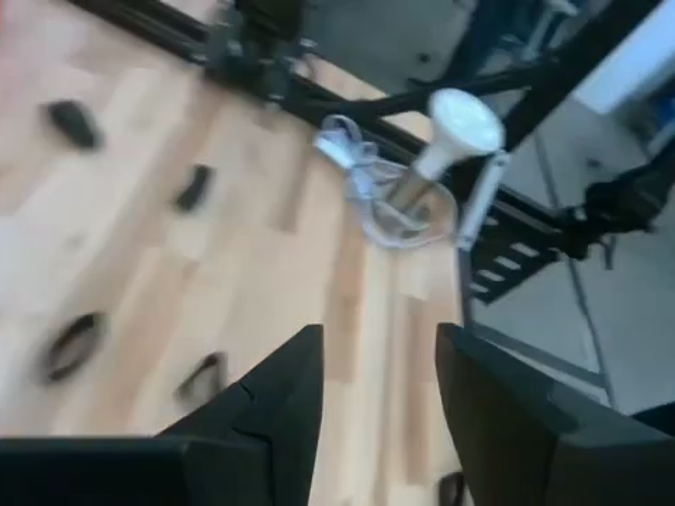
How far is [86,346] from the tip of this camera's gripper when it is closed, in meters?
0.32

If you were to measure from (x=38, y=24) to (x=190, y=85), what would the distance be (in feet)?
0.57

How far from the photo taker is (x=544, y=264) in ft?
2.62

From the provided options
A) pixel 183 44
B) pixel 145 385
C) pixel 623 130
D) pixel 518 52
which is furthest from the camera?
pixel 623 130

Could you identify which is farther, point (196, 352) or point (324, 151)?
point (324, 151)

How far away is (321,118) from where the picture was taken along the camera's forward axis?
25.66 inches

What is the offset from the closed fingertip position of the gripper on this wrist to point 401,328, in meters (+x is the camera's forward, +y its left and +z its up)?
(0.406, -0.061, -0.065)

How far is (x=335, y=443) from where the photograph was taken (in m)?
0.40

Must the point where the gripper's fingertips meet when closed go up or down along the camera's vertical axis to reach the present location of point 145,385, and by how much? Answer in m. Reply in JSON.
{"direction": "down", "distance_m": 0.084}

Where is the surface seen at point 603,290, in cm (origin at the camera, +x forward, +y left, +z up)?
(254.4, -151.1, -21.2)

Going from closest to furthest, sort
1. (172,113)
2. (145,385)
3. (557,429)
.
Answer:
(557,429) → (145,385) → (172,113)

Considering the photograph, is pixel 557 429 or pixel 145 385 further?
pixel 145 385

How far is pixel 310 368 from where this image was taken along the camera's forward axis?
81mm

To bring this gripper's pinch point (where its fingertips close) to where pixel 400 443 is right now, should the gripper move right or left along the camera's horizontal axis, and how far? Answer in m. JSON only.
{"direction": "right", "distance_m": 0.048}

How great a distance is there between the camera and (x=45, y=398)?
0.32 meters

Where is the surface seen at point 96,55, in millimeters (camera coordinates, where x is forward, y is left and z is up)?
(539, 285, 233)

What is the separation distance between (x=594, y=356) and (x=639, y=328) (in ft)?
1.85

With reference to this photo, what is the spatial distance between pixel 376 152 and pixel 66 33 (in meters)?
0.40

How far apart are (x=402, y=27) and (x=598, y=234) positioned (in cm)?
304.0

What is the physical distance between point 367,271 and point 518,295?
182.8 cm

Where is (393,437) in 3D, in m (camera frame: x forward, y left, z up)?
(0.430, -0.053, -0.176)

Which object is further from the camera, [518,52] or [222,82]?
[518,52]

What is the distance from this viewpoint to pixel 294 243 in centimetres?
51.5

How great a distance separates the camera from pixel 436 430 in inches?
18.00

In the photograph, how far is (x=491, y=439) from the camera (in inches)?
3.01

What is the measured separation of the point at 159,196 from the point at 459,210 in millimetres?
426

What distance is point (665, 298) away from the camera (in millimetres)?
2839
